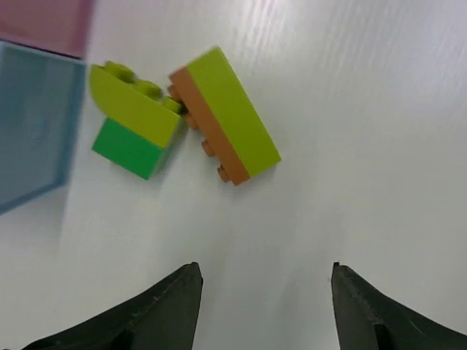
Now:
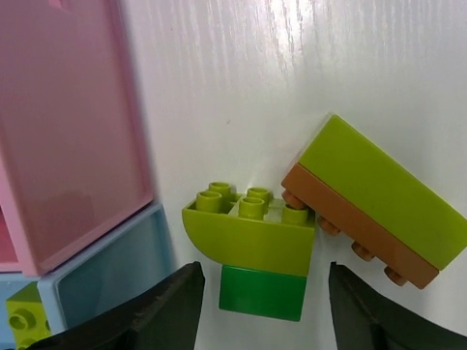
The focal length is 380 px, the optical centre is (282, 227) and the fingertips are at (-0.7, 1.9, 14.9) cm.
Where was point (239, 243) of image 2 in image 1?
[125, 105]
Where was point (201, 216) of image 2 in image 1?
[106, 74]
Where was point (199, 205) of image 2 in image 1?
[106, 68]
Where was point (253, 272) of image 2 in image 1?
[127, 131]
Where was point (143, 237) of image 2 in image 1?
[65, 72]
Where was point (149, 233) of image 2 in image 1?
[70, 73]
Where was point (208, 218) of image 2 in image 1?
[108, 78]
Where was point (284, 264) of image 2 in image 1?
[152, 134]
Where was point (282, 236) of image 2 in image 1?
[158, 114]
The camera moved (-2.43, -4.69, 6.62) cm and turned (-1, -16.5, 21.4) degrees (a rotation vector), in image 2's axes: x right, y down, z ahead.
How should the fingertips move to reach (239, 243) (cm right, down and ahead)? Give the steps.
In image 1: (125, 105)
Lens distortion: small
Corrected for the turn = (125, 105) rotated by (1, 16.5, -21.4) degrees = (209, 150)
Parallax in y = 150 − 243 = -93 px
Pixels from centre = 150 − 227 = -77 px
Depth = (focal length × move down − pixels from centre × move ahead) ÷ parallax = (380 × (-4.69) − (-77) × 6.62) ÷ (-93) = (-1782.2 − (-509.74)) ÷ (-93) = -1272.46 ÷ (-93) = 13.7 cm
Right of the camera = (x − centre x) × depth ÷ focal length = (239 − 282) × 13.7 ÷ 380 = -1.6 cm
Down from the camera = (y − centre y) × depth ÷ focal length = (243 − 227) × 13.7 ÷ 380 = 0.6 cm
Offset = (right, down, depth) − fingertips = (-1.6, 0.6, 13.7) − (-0.7, 1.9, 14.9) = (-0.9, -1.3, -1.2) cm
Is that point where the fingertips would close? maybe
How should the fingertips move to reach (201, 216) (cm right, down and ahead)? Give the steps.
In image 1: (106, 74)
Lens distortion: small
Corrected for the turn = (106, 74) rotated by (1, 16.5, -21.4) degrees = (184, 131)
Parallax in y = 131 − 216 = -85 px
Pixels from centre = 131 − 227 = -96 px
Depth = (focal length × move down − pixels from centre × move ahead) ÷ parallax = (380 × (-4.69) − (-96) × 6.62) ÷ (-85) = (-1782.2 − (-635.52)) ÷ (-85) = -1146.68 ÷ (-85) = 13.5 cm
Right of the camera = (x − centre x) × depth ÷ focal length = (201 − 282) × 13.5 ÷ 380 = -2.9 cm
Down from the camera = (y − centre y) × depth ÷ focal length = (216 − 227) × 13.5 ÷ 380 = -0.4 cm
Offset = (right, down, depth) − fingertips = (-2.9, -0.4, 13.5) − (-0.7, 1.9, 14.9) = (-2.2, -2.3, -1.4) cm
Is that point where the fingertips would close? no
